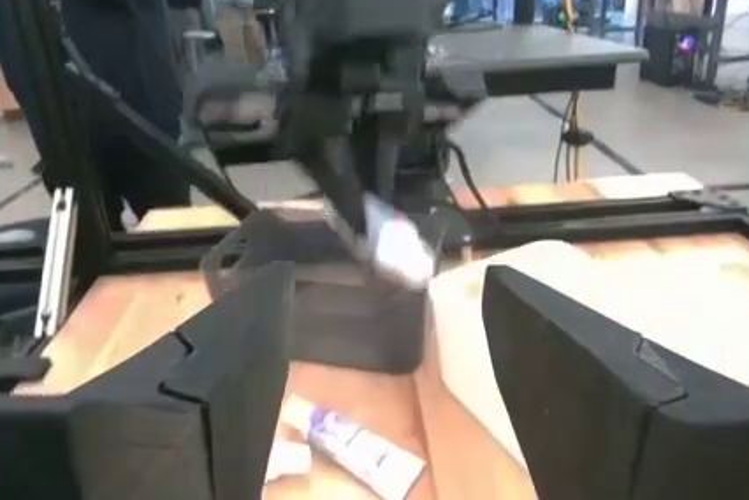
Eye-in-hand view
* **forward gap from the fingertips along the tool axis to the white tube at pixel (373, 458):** 19cm
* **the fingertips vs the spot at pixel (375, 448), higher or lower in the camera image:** higher
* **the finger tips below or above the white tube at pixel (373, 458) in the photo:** above
